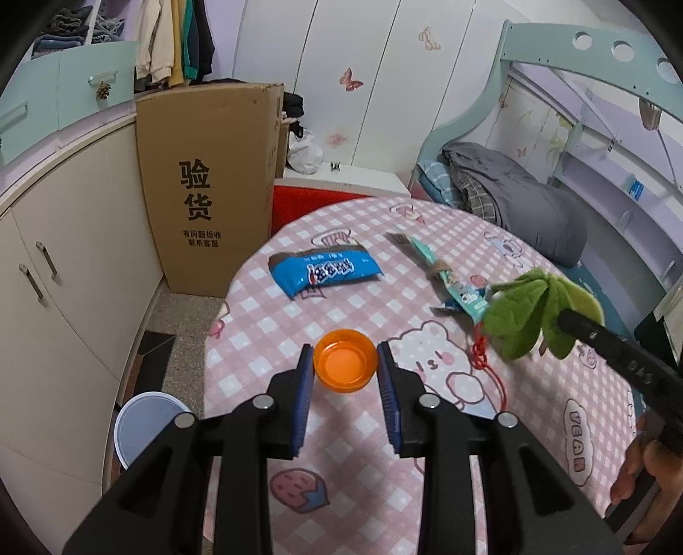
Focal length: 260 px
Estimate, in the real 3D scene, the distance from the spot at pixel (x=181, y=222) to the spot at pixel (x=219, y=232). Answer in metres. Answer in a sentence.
The vector from the spot at pixel (x=181, y=222) to the spot at pixel (x=219, y=232) has a length of 0.149 metres.

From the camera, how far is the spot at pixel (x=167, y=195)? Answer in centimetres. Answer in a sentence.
From the viewpoint of this photo, the spot at pixel (x=167, y=195) is 70.0 centimetres away.

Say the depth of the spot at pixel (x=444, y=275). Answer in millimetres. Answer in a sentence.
From the viewpoint of this photo, the spot at pixel (x=444, y=275) is 246 millimetres away.

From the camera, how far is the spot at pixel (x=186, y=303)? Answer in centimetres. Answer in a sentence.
The depth of the spot at pixel (x=186, y=303) is 98.5 centimetres.

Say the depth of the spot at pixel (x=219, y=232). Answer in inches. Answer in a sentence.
The z-distance from the camera to the spot at pixel (x=219, y=232) is 33.0 inches.

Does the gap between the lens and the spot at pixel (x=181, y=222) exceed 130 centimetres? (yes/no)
No.

